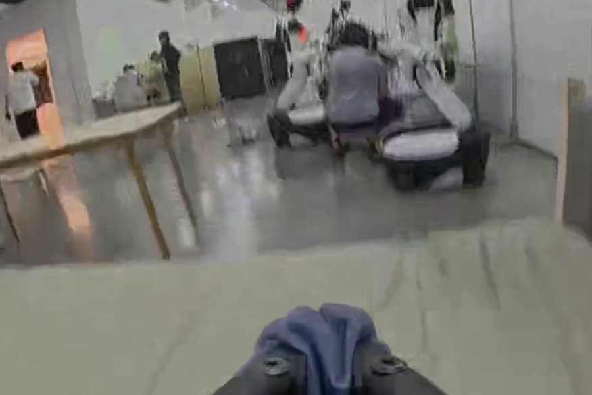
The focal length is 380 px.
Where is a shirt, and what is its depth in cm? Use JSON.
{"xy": [359, 74], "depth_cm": 285.6}
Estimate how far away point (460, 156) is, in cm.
227.0
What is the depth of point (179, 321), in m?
0.764
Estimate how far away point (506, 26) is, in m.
2.851
